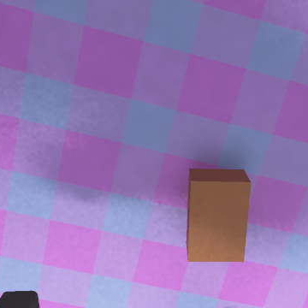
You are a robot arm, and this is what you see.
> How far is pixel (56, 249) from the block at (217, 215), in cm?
7.8 centimetres.
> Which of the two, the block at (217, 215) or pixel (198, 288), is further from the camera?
Pixel (198, 288).
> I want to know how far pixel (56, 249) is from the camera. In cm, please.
17.9 centimetres.
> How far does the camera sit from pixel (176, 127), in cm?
15.9 centimetres.
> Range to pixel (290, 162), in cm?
16.2 centimetres.
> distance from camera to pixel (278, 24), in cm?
14.6 centimetres.
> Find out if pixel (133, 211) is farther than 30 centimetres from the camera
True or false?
False.
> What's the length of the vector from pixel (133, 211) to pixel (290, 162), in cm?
7.4 centimetres.
